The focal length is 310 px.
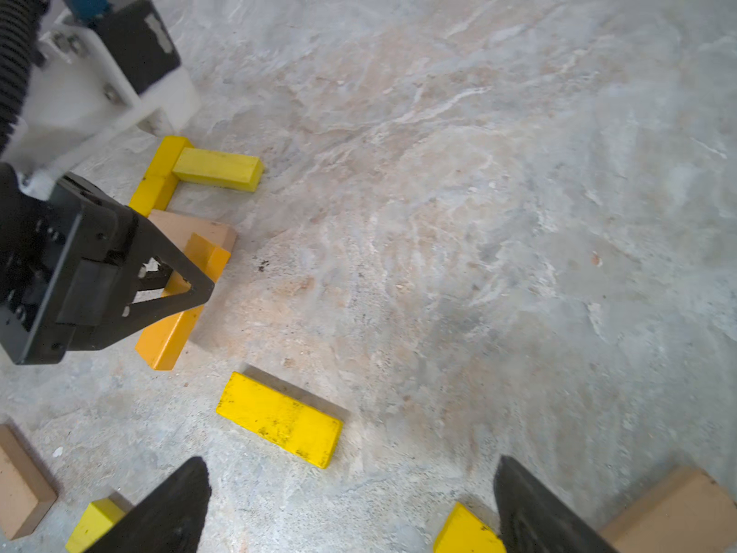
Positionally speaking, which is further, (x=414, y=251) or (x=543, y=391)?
(x=414, y=251)

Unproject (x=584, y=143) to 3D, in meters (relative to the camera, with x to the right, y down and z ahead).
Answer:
(0.180, -0.103, 0.281)

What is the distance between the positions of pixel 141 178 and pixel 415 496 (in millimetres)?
394

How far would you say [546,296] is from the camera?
23.7cm

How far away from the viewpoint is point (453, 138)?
29.9 centimetres

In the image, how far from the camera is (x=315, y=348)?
24.2 centimetres

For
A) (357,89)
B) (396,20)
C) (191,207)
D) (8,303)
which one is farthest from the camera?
(396,20)

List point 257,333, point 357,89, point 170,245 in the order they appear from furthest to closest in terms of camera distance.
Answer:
point 357,89 > point 257,333 > point 170,245

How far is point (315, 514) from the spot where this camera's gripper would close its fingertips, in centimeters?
14.7

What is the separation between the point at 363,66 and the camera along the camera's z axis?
350 millimetres

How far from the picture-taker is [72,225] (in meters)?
0.135

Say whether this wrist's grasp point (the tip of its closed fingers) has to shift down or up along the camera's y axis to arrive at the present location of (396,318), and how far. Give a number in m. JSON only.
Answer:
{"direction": "up", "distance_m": 0.024}

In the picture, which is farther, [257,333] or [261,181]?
[261,181]

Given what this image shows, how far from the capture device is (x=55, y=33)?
0.128 metres

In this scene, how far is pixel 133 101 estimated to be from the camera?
155mm

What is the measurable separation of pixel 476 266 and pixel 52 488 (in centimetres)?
37.8

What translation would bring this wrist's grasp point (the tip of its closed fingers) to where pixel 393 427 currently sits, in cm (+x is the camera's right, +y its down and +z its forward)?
(2.3, 4.4, 12.3)

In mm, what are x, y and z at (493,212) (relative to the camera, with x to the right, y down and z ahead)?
(102, -48, 267)

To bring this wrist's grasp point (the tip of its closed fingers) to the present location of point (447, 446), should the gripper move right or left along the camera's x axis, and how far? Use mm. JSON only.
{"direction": "right", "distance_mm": 59}

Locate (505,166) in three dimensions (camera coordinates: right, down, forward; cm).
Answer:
(11.7, -8.7, 28.2)

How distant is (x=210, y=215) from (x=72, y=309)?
0.582ft

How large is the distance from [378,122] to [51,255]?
0.275 meters

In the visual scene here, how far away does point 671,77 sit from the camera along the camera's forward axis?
29.5 cm

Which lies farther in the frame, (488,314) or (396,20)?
(396,20)

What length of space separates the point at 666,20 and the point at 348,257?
358 mm

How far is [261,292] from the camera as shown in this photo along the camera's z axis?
265 mm

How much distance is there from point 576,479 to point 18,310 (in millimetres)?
314
